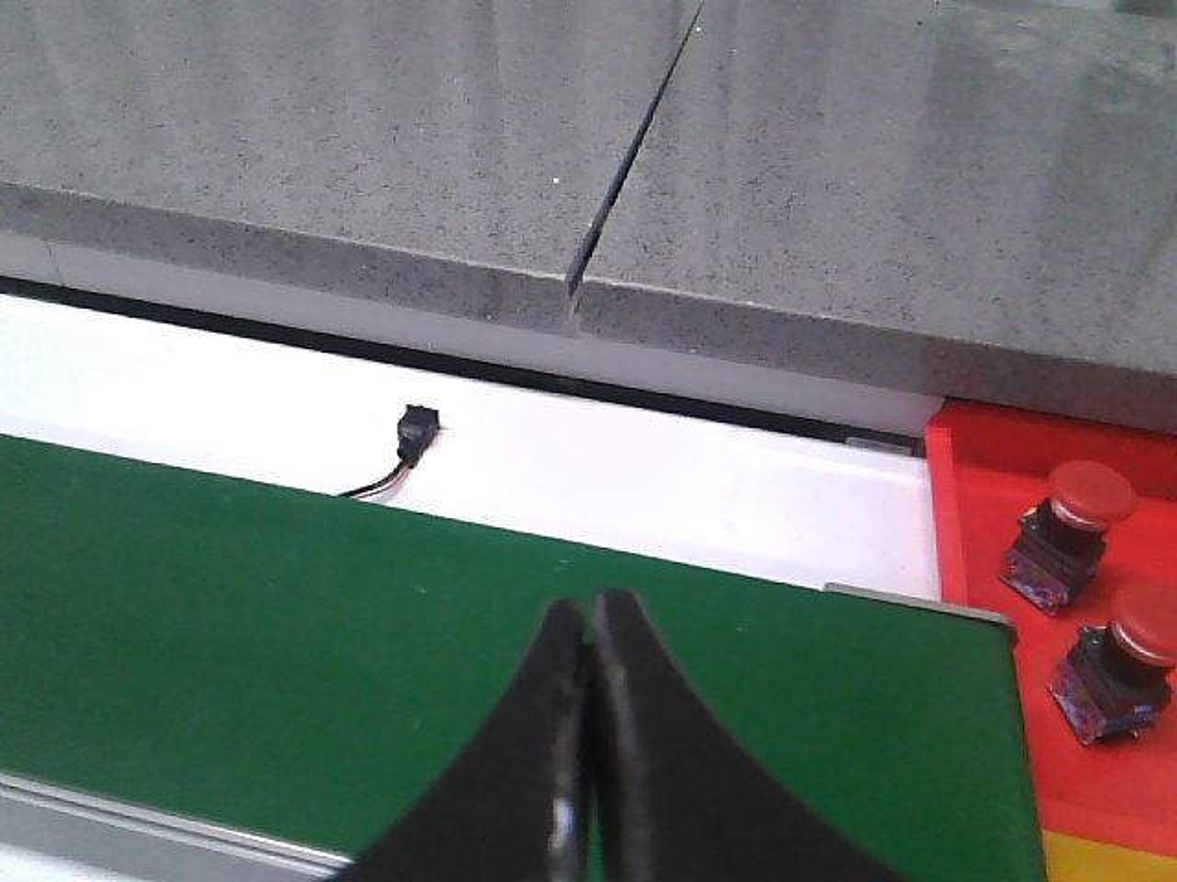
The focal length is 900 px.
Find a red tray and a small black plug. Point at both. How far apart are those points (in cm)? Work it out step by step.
Red tray: at (990, 454), depth ≈ 53.0 cm
Small black plug: at (418, 427), depth ≈ 53.2 cm
Gap across the image ≈ 33.4 cm
Depth gap = 53.2 - 53.0 = 0.2 cm
Straight-line distance = √(gap across the image² + depth gap²) = √(33.4² + 0.2²) = 33.4 cm
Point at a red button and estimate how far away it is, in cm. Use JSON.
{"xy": [1093, 491], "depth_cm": 42.6}
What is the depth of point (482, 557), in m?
0.386
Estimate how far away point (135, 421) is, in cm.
54.5
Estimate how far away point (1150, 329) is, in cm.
49.4
